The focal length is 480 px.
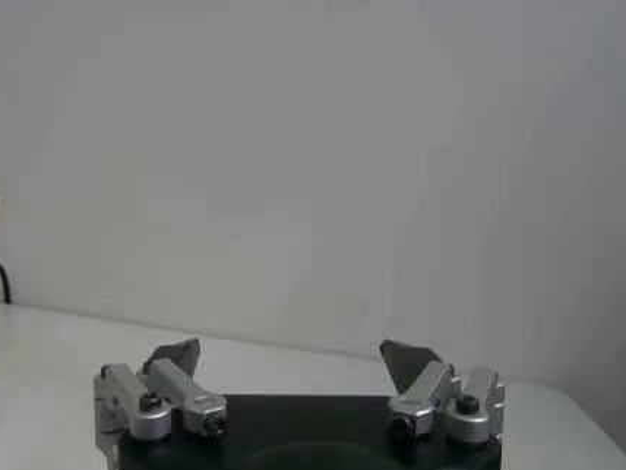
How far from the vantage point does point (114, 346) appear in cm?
49.9

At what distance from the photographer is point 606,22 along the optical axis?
0.483 metres

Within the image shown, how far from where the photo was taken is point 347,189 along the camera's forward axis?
1.712ft

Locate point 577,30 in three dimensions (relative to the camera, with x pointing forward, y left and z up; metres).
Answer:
(0.485, -0.253, 0.198)

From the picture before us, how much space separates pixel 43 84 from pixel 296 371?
16.73 inches

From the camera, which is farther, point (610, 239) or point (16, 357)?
point (610, 239)

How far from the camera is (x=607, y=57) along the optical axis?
0.490m

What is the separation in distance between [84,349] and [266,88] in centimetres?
33.5

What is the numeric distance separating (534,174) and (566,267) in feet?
0.353

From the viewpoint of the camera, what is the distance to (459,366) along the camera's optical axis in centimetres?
56.4

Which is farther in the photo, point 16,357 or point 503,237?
point 503,237

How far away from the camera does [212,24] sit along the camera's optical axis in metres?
0.492

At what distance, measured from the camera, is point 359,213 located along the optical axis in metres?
0.527

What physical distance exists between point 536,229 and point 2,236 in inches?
24.03

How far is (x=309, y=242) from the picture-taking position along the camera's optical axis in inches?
21.06

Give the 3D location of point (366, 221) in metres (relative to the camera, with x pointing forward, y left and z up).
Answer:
(0.529, -0.056, 0.014)

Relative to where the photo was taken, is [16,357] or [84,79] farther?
[84,79]

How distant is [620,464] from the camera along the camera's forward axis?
43.7cm

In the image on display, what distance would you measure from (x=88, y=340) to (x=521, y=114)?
0.512 m

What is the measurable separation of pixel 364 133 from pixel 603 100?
0.234 metres

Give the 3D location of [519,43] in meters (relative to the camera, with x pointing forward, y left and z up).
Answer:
(0.488, -0.202, 0.188)
